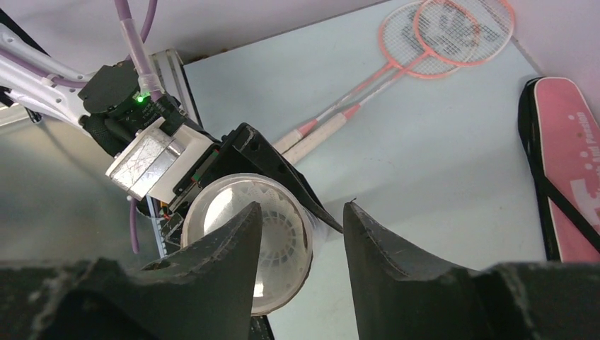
> What depth does the camera see pixel 44,235 at (cm)? Tell me briefly.
53.1 cm.
> What depth does the camera see pixel 418,222 at (cm)? Tell me briefly.
54.4 cm.
> What depth does the camera see pixel 381,31 at (cm)? Tell me briefly.
68.4 cm.
> What depth does the camera see pixel 217,28 at (cm)? Tell me briefly.
66.4 cm.
> What depth does the camera see pixel 346,279 at (cm)? Tell me briefly.
51.1 cm.
